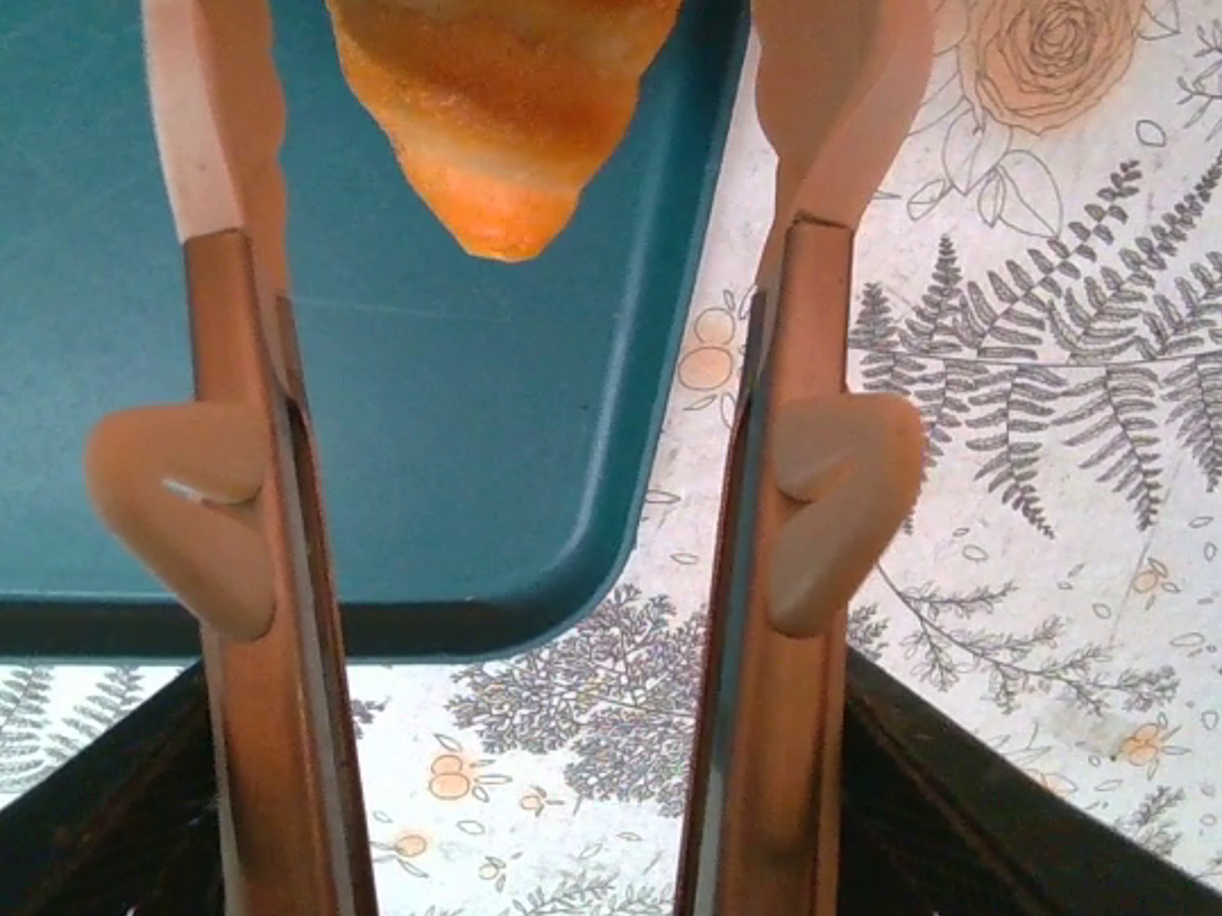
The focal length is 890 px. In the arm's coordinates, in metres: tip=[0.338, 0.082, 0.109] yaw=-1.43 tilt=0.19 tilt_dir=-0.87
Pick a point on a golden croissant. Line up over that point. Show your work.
Golden croissant: at (504, 35)
Spot straight below the gripper: (447, 374)
Offset right in the picture ≈ 0.007 m
Offset up in the picture ≈ 0.065 m
Picture right, in the arm's axes = (cos(yaw), sin(yaw)) = (cos(-1.43), sin(-1.43)) = (0.140, -0.990)
Picture up, in the arm's axes = (-sin(yaw), cos(yaw)) = (0.990, 0.140)
Move = offset right × picture right + offset up × picture up = 0.007 × (0.140, -0.990) + 0.065 × (0.990, 0.140) = (0.065, 0.002) m
Goal = tip + move = (0.338, 0.082) + (0.065, 0.002) = (0.403, 0.084) m
Distance to move = √(0.065² + 0.002²) = 0.065 m
Already lined up (within 0.02 m)? 0.065 ≥ 0.02, so no
